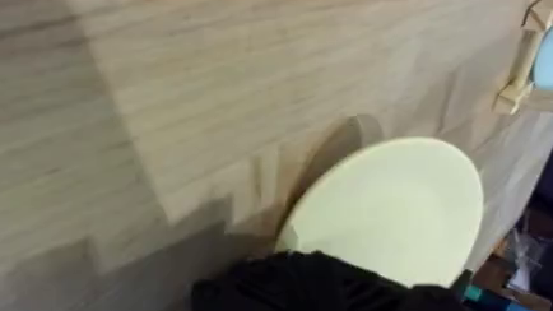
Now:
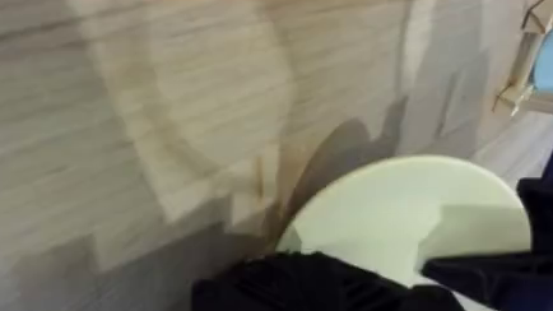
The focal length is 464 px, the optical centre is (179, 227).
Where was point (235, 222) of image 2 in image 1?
[235, 222]
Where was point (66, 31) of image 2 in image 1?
[59, 30]
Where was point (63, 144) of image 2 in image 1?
[59, 144]
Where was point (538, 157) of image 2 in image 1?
[537, 157]
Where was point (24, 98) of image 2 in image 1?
[19, 98]
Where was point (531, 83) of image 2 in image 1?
[531, 81]
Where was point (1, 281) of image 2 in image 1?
out of view
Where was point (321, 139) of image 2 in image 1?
[320, 138]
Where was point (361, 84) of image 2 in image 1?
[360, 83]
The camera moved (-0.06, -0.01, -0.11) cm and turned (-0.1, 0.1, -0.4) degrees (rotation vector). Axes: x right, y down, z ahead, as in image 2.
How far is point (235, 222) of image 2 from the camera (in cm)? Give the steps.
In image 1: (235, 222)
Lens distortion: small
Without the rotation = (235, 222) rotated by (0.1, -0.1, 0.4) degrees = (234, 222)
Parallax in x = 234 - 235 = -1 px, too small to triangulate
Depth ~ 17.5 cm
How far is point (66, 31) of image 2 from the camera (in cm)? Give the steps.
In image 1: (59, 30)
Lens distortion: small
Without the rotation = (59, 30) rotated by (0.1, -0.1, 0.4) degrees = (59, 28)
Parallax in x = 59 - 66 = -7 px, too small to triangulate
Depth ~ 9.8 cm
